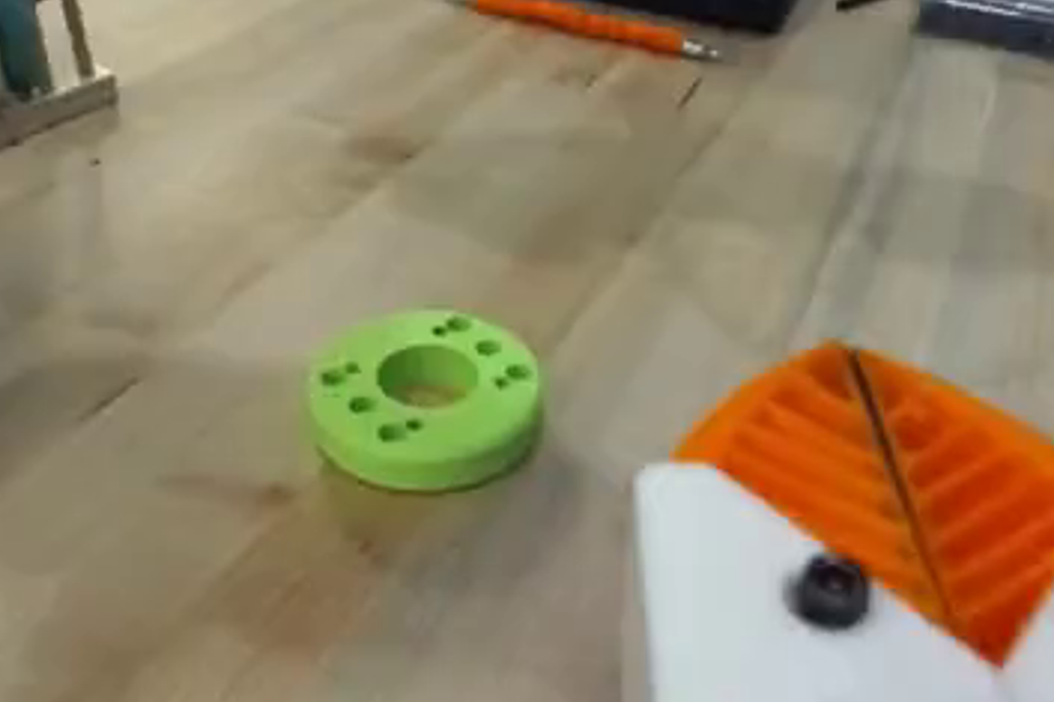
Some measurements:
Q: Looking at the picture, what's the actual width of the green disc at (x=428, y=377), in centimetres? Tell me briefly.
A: Maybe 8.5cm.
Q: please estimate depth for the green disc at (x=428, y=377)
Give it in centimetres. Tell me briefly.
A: 42.6cm.
